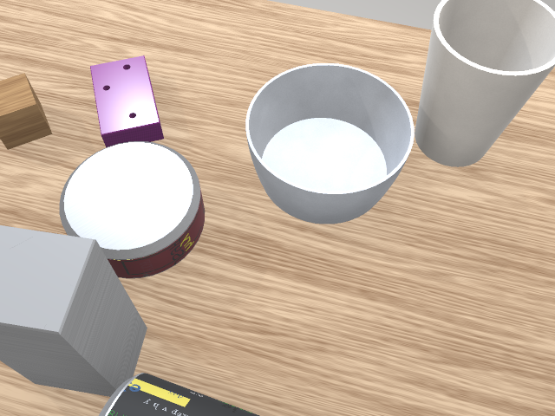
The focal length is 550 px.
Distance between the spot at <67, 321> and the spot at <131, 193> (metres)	0.131
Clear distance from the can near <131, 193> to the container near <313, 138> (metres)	0.036
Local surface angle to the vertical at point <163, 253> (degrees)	1
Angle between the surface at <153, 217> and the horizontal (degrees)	0
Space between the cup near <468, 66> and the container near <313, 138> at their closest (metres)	0.014
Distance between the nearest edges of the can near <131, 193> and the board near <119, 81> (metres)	0.021
